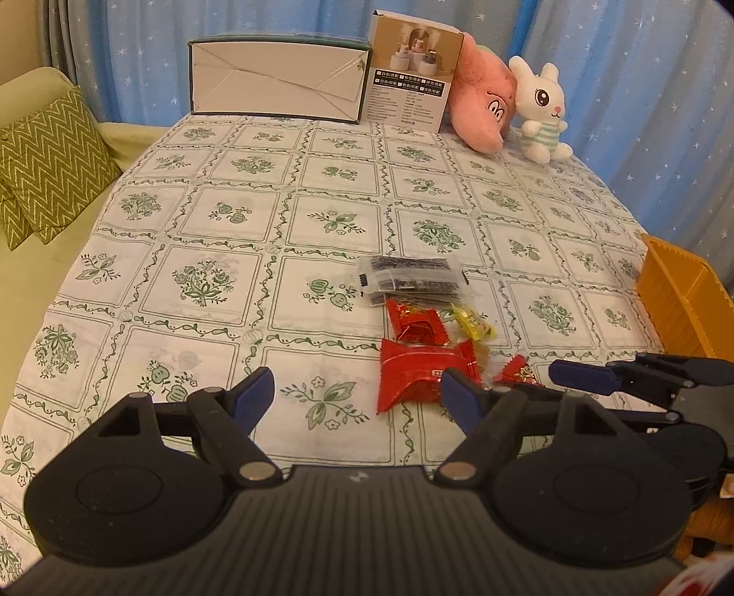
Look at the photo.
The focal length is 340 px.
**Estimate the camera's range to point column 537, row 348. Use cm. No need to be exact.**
25 centimeters

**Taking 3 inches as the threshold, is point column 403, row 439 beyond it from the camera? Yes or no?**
yes

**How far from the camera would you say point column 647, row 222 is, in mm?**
766 millimeters

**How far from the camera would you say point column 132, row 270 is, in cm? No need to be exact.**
24 centimeters

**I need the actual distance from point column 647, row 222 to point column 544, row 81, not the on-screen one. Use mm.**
684 millimeters

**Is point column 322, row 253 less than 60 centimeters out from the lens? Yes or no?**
yes

